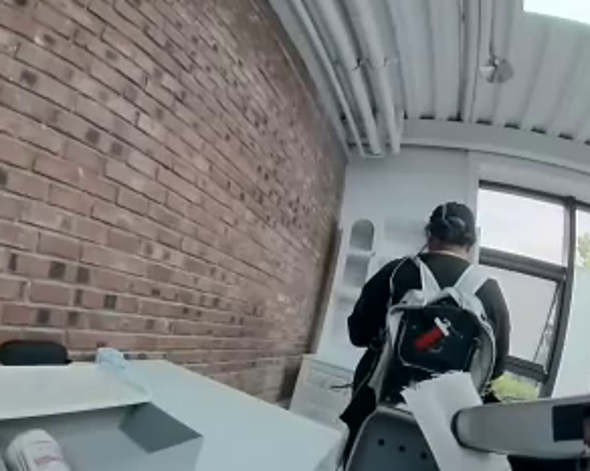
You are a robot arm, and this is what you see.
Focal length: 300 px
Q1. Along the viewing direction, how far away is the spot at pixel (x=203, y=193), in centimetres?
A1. The camera is separated from the spot at pixel (x=203, y=193) by 109.9 cm.

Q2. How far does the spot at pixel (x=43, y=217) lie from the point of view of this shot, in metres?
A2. Looking through the camera, the spot at pixel (x=43, y=217) is about 0.539 m away.

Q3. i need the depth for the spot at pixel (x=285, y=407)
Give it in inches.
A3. The depth of the spot at pixel (x=285, y=407) is 86.5 in.

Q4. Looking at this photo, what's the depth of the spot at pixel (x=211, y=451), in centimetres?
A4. The spot at pixel (x=211, y=451) is at a depth of 37.1 cm.

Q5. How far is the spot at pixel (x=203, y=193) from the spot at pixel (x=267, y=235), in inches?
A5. Going straight from the spot at pixel (x=203, y=193) to the spot at pixel (x=267, y=235) covers 22.5 in.

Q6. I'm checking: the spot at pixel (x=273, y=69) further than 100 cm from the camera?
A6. Yes.

